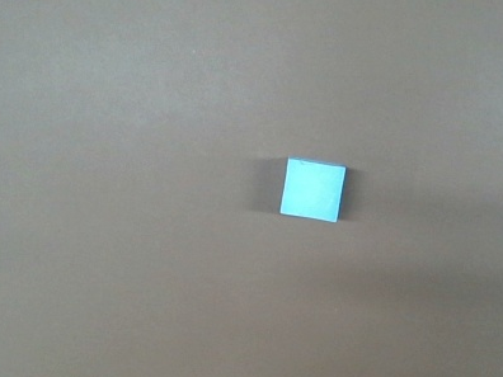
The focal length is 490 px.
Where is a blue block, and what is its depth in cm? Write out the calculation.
Pixel: (314, 184)
Endpoints: (308, 217), (317, 161)
Span in pixels = sqrt((317 - 308)^2 + (217 - 161)^2) = 57 px
Real span ≈ 5.9 cm
Depth = focal length * real span / span in pixels = 490 * 5.9 / 57 = 50.7 cm
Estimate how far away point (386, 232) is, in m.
0.588
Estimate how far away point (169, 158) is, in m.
0.583
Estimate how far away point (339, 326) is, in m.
0.611
